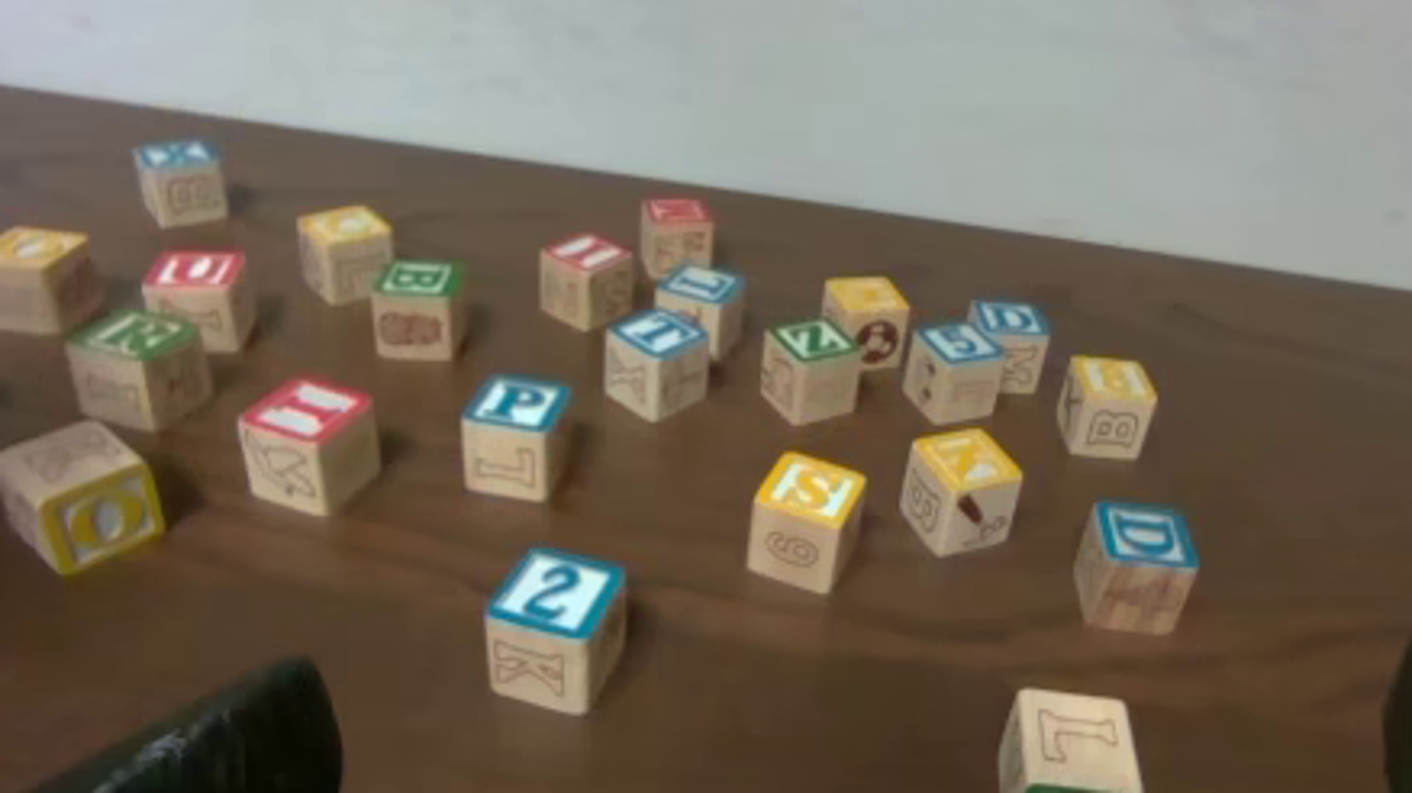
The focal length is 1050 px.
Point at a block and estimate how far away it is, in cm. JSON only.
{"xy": [559, 604], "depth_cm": 28.3}
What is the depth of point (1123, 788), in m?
0.26
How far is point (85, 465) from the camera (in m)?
0.30
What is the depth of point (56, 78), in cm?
60.0
